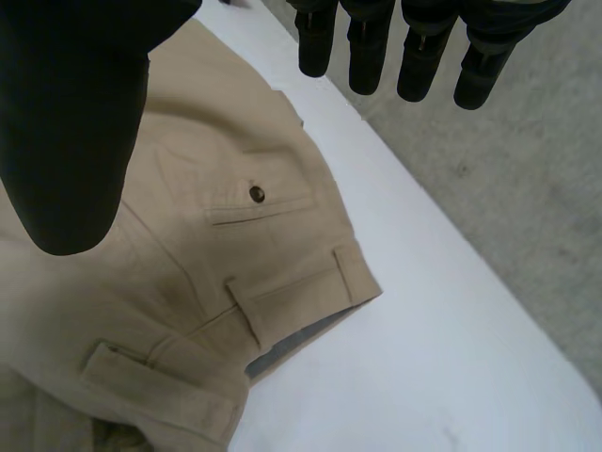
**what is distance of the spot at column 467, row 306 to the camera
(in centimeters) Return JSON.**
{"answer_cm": 51.3}

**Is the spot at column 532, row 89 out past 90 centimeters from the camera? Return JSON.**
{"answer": false}

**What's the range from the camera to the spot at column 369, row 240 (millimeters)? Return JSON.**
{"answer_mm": 458}

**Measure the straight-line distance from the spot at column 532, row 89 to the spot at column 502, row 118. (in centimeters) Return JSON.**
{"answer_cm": 5.5}

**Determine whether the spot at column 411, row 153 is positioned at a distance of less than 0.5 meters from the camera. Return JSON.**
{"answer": false}

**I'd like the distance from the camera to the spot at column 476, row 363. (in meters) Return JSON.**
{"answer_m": 0.440}

